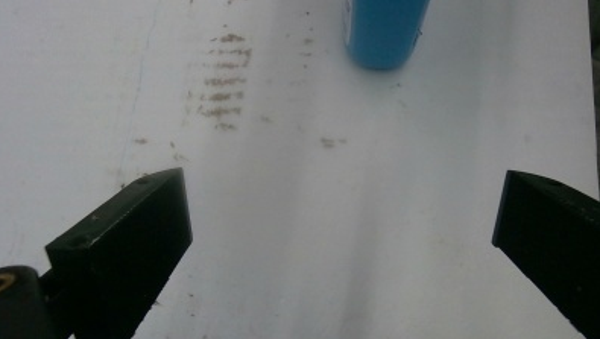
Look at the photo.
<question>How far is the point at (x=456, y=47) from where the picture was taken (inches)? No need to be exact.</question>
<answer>9</answer>
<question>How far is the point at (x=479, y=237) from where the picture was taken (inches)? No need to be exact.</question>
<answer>8</answer>
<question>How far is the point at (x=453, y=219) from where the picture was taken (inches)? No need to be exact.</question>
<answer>8</answer>
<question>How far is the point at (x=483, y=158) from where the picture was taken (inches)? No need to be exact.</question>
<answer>8</answer>
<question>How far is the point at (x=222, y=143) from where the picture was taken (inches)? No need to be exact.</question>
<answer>9</answer>
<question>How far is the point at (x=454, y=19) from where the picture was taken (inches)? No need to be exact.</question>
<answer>9</answer>
